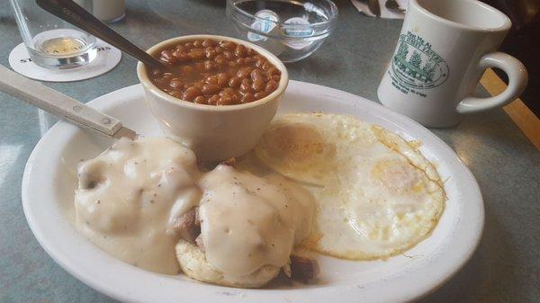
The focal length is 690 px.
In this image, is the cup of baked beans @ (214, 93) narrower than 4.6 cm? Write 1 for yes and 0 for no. 0
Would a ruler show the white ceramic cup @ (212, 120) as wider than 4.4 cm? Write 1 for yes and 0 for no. 1
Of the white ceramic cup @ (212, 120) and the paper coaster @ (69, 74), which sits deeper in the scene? paper coaster
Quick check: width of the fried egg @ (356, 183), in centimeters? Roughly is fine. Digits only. 10
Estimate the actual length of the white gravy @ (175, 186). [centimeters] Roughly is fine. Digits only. 15
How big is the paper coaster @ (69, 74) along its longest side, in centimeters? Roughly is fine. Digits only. 10
